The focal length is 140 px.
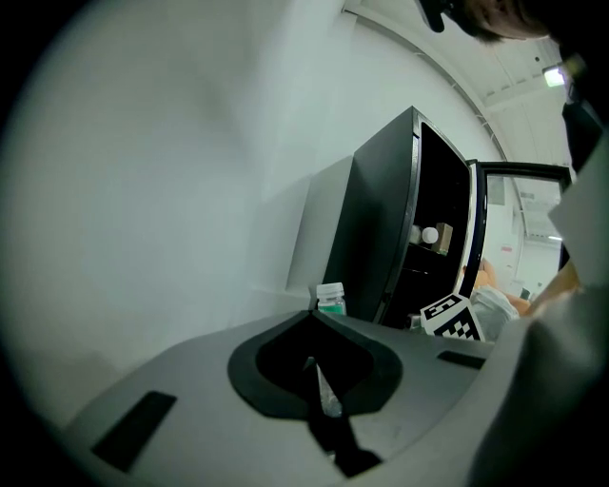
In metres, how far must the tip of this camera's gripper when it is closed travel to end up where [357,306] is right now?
0.322

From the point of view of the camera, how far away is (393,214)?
31.3 centimetres

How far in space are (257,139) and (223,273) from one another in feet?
1.642

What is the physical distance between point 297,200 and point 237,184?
0.219 metres

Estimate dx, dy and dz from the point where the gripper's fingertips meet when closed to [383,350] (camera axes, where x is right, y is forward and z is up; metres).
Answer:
(0.026, -0.059, 0.005)

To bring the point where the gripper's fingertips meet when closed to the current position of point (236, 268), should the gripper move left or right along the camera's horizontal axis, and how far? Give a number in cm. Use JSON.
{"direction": "left", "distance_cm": 26.8}

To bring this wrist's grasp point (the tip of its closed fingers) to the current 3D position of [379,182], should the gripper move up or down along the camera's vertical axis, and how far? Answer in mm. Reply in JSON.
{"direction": "up", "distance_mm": 233}

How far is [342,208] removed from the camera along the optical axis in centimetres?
61.3

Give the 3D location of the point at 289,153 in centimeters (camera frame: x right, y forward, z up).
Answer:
(-7.1, 48.3, 32.9)

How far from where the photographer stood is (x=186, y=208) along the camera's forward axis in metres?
0.398

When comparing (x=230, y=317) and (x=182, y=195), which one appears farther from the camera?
(x=230, y=317)

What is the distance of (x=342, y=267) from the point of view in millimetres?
513

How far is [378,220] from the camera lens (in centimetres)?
36.6

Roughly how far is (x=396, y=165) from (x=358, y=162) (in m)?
0.262

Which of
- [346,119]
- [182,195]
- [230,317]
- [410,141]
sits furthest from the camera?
[346,119]

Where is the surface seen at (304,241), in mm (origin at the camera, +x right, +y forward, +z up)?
(-16, 609, 3)

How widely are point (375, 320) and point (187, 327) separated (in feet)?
2.303

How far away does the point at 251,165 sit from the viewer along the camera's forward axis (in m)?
0.446

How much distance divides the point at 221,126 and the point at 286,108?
26.1 cm

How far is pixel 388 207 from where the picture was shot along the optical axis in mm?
332

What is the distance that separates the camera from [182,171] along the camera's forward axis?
1.218 ft

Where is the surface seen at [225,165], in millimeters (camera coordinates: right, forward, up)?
(-285, 421, 262)

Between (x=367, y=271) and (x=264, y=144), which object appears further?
(x=264, y=144)

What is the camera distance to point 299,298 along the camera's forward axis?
21.58 inches

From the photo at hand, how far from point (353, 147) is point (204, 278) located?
0.842 metres

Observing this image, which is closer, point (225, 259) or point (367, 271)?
point (367, 271)

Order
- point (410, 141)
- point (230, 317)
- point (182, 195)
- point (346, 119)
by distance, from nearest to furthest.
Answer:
point (410, 141) < point (182, 195) < point (230, 317) < point (346, 119)
